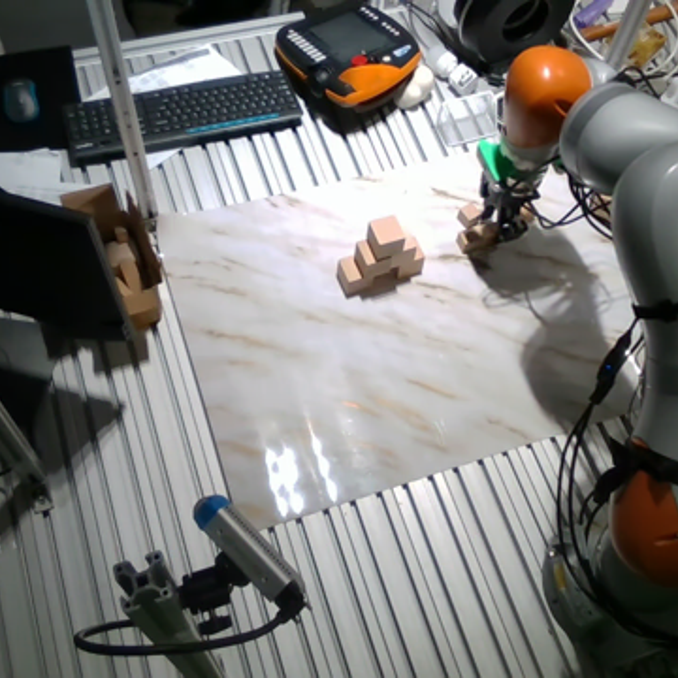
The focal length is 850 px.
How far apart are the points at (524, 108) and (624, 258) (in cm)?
37.2
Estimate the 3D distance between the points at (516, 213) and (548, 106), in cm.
31.0
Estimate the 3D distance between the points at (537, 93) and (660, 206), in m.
0.38
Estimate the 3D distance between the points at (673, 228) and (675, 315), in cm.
9.8
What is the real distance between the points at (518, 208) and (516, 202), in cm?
2.1
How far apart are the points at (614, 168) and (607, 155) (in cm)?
1.9
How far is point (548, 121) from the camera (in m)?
1.23
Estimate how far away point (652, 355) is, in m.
0.98
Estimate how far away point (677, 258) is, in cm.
90.0
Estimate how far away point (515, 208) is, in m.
1.48
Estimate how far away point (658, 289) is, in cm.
92.5
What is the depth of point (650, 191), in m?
0.89
